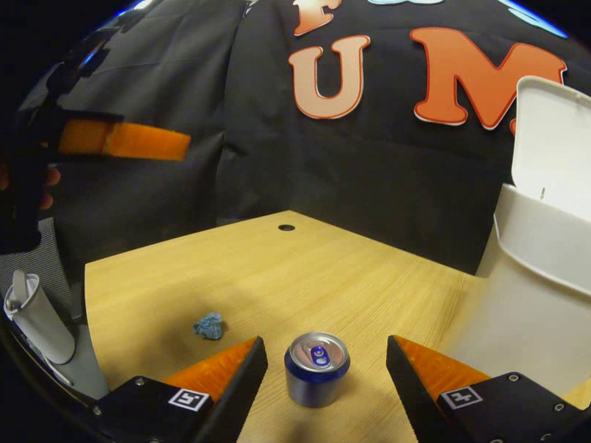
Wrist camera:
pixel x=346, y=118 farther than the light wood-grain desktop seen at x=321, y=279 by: 11.8 centimeters
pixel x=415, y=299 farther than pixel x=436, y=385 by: 29.9 centimeters
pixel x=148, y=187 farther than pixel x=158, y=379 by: 56.0 centimeters
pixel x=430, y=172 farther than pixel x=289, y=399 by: 26.0 centimeters
